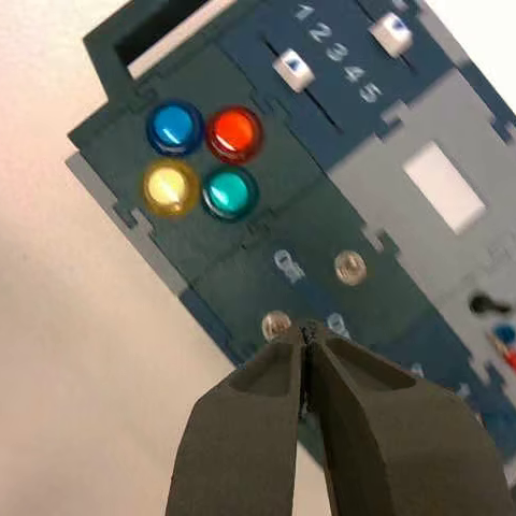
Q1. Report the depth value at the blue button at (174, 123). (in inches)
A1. Approximately 9.8 inches

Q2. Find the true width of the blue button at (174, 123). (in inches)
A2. Approximately 1.2 inches

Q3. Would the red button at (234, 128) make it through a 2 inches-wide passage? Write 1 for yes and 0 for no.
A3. 1

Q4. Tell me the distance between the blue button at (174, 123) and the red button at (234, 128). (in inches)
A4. Approximately 1.3 inches

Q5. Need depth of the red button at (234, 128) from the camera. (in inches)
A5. Approximately 9.9 inches

